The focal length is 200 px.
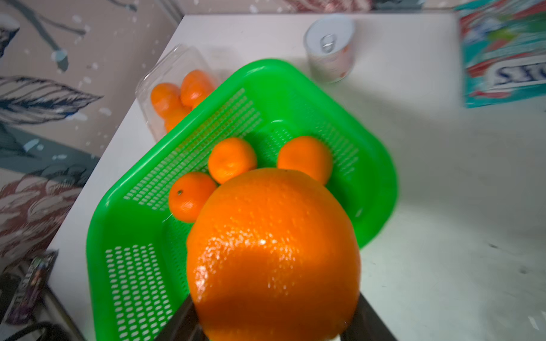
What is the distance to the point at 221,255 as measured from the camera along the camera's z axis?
0.069 metres

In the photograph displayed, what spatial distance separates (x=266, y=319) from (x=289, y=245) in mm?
24

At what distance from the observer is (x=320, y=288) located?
64 millimetres

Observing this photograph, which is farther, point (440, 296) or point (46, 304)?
point (46, 304)

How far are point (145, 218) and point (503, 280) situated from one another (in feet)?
1.589

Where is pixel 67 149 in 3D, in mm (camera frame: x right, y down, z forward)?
(-510, -48, 502)

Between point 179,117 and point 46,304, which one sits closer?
point 179,117

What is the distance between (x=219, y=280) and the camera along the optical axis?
0.224 feet

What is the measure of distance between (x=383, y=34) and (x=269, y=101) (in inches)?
9.07

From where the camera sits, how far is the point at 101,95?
20.95 inches

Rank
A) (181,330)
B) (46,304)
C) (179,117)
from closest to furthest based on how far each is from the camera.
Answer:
(181,330) → (179,117) → (46,304)

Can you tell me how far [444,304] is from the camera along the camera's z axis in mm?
216

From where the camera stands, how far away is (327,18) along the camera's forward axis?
1.046 ft

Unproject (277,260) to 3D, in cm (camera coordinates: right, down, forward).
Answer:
(0.2, 2.8, 6.6)

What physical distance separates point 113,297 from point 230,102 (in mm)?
289

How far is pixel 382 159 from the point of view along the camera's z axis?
0.636ft

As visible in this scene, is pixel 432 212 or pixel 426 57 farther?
pixel 426 57

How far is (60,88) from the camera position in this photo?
0.464 m

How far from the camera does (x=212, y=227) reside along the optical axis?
7.2 centimetres

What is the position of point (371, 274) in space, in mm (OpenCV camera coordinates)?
(121, 120, 247)

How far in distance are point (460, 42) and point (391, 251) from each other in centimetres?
30.8

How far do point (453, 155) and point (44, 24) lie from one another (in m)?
0.771

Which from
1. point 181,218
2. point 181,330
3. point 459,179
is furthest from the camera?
point 181,218
